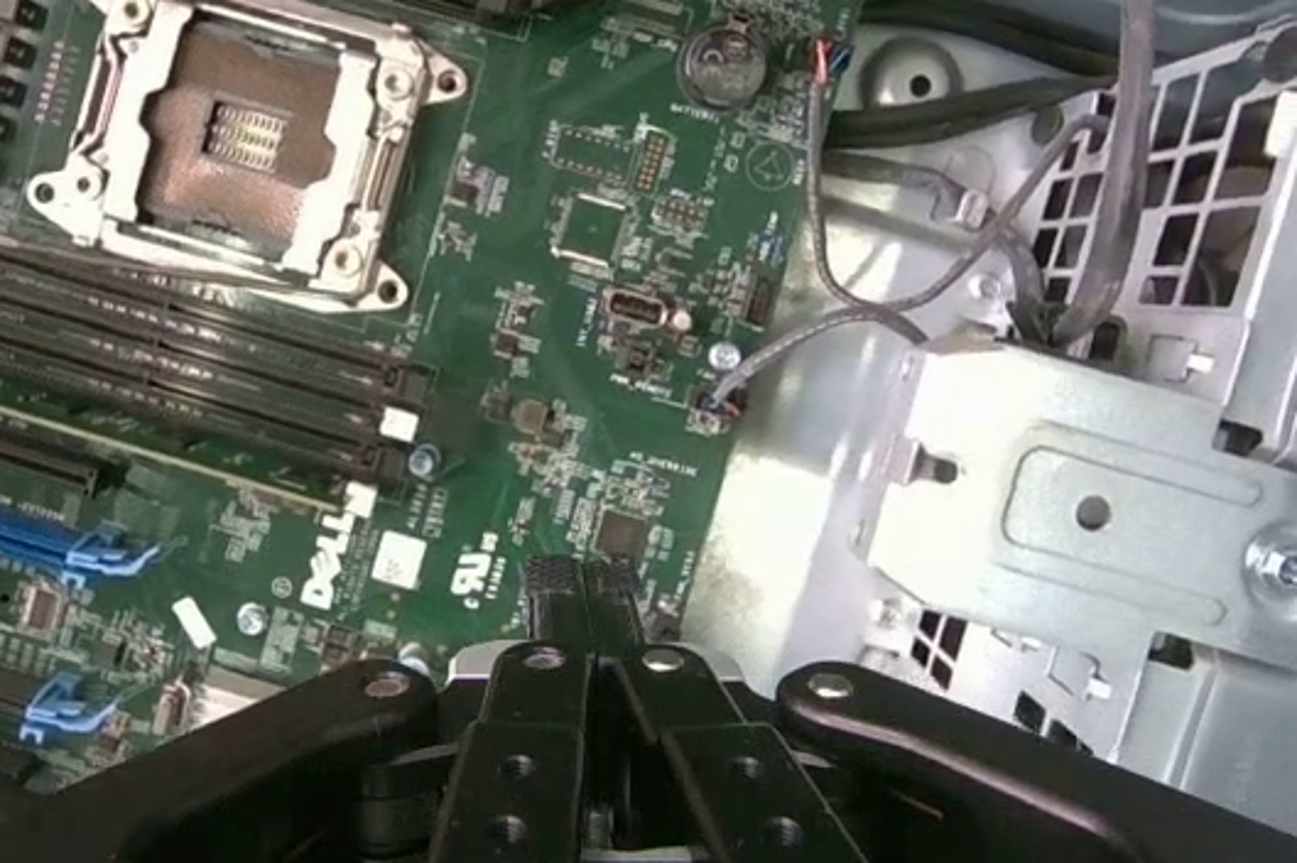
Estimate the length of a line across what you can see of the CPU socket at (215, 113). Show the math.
Physical span ≈ 8.3 cm
Endpoints: (90, 78), (400, 165)
Span in pixels = √((400 − 90)² + (165 − 78)²) = 322 px
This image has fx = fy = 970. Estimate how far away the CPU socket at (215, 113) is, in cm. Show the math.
Distance = focal length × physical span ÷ span in pixels = 970 × 8.3 ÷ 322 = 25.0 cm
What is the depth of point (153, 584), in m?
0.25
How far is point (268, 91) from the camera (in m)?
0.25
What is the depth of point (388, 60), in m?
0.24
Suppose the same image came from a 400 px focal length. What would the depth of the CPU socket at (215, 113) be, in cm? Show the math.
Distance = focal length × physical span ÷ span in pixels = 400 × 8.3 ÷ 322 = 10.3 cm
